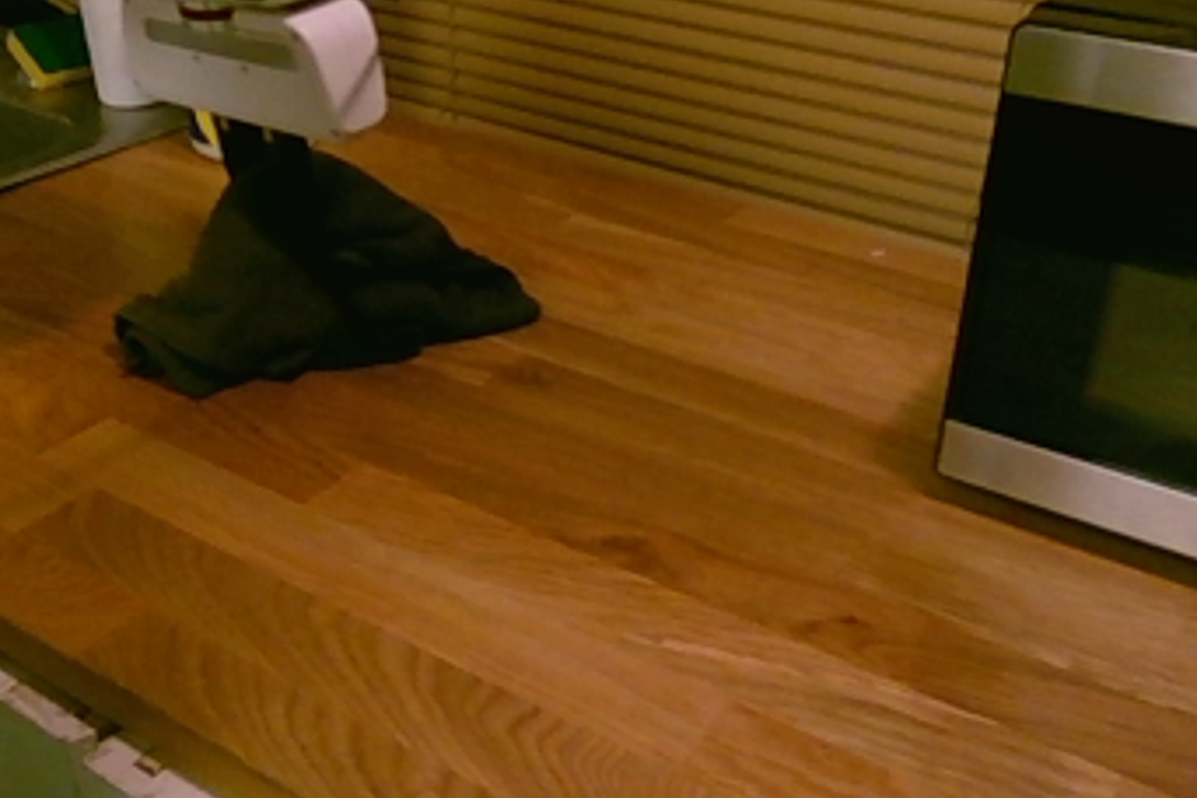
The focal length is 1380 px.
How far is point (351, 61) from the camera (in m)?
0.74
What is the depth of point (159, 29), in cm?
82.7
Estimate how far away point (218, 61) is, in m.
0.80
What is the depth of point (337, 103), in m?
0.74
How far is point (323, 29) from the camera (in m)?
0.72
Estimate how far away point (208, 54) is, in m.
0.80
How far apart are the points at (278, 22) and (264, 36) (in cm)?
3.5
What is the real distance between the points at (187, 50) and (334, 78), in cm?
13.2
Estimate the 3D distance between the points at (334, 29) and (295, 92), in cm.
4.7
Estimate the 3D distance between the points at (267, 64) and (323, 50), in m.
0.06
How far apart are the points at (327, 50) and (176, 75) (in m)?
0.15
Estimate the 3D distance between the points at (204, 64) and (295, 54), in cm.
8.7
